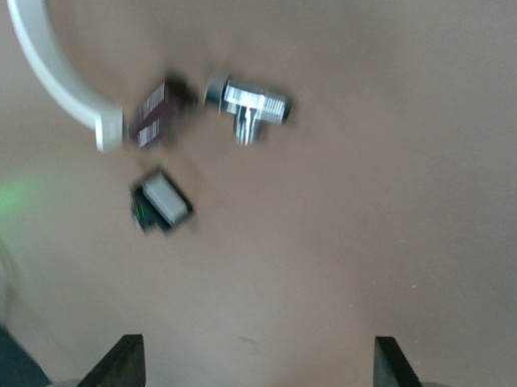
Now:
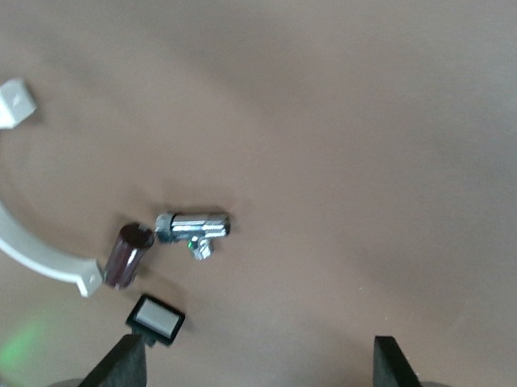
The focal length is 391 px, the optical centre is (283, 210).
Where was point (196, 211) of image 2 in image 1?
[257, 83]
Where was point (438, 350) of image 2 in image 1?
[455, 342]
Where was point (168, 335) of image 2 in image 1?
[170, 221]
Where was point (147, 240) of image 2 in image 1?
[190, 103]
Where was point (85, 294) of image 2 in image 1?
[101, 146]
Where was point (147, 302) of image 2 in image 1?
[160, 176]
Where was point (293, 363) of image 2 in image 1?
[287, 304]
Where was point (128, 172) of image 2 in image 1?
[199, 9]
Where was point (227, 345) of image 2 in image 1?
[226, 259]
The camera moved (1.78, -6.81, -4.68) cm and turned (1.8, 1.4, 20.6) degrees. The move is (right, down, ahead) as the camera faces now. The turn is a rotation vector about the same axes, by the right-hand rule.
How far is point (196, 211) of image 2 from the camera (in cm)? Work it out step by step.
In image 1: (257, 83)
Lens distortion: small
Corrected for the turn = (257, 83) rotated by (-1.8, -1.4, -20.6) degrees = (207, 115)
Shift in y = 115 - 211 = -96 px
Pixels from centre = 115 - 210 = -95 px
Depth = (focal length · move down - pixels from centre · move ahead) / shift = (391 · (-6.81) - (-95) · (-4.68)) / (-96) = (-2662.71 - 444.6) / (-96) = -3107.31 / (-96) = 32.4 cm
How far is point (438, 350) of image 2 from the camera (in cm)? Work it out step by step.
In image 1: (455, 342)
Lens distortion: small
Corrected for the turn = (455, 342) rotated by (-1.8, -1.4, -20.6) degrees = (483, 287)
Shift in y = 287 - 350 = -63 px
Pixels from centre = 287 - 210 = 77 px
Depth = (focal length · move down - pixels from centre · move ahead) / shift = (391 · (-6.81) - 77 · (-4.68)) / (-63) = (-2662.71 - (-360.36)) / (-63) = -2302.35 / (-63) = 36.5 cm
